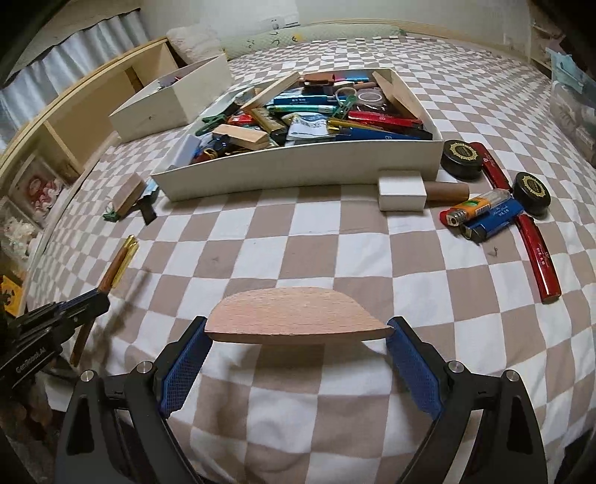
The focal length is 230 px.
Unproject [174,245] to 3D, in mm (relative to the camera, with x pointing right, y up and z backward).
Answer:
(-127, 11, -208)

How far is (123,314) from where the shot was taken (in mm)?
168

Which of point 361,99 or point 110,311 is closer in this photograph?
point 110,311

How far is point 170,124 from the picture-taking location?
432mm

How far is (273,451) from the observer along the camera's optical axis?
0.094 metres

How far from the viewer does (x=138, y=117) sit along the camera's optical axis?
41.0 centimetres

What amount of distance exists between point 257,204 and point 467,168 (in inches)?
8.19

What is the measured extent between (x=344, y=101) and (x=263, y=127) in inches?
4.03

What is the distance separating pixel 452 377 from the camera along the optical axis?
6.0 centimetres

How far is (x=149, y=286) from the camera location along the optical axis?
0.601ft

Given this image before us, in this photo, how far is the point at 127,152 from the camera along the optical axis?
43.0 centimetres

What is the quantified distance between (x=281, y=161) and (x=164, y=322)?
167 millimetres

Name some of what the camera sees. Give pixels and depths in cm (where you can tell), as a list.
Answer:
- red strip (536,253)
- white box (401,192): 16.2 cm
- container (298,164): 18.7 cm

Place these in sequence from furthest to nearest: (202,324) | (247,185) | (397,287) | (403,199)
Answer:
1. (247,185)
2. (403,199)
3. (397,287)
4. (202,324)

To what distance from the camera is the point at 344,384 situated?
11.0cm

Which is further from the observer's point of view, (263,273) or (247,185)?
(247,185)

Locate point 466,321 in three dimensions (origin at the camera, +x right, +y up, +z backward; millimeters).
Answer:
(102, -40, -110)

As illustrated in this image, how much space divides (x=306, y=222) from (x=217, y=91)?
575 millimetres
